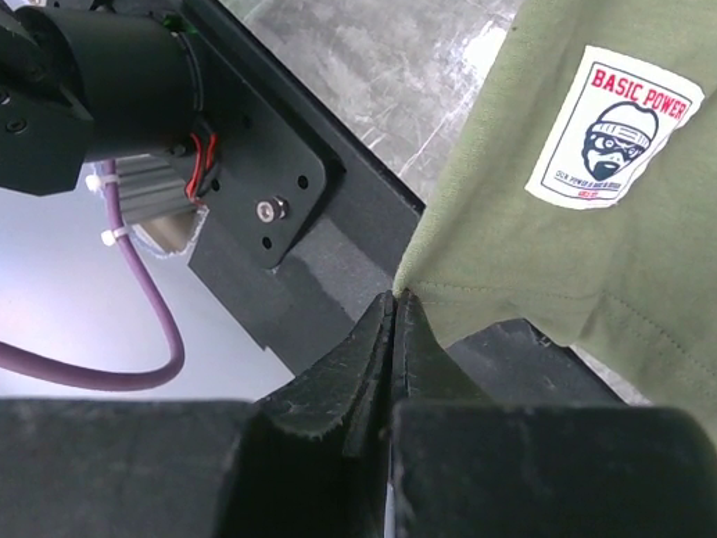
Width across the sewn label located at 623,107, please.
About 3.2 centimetres.
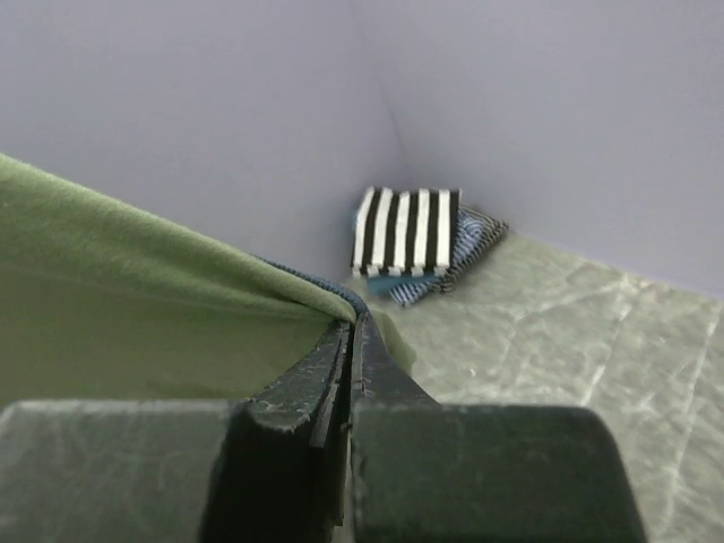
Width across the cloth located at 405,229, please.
About 17.5 centimetres.
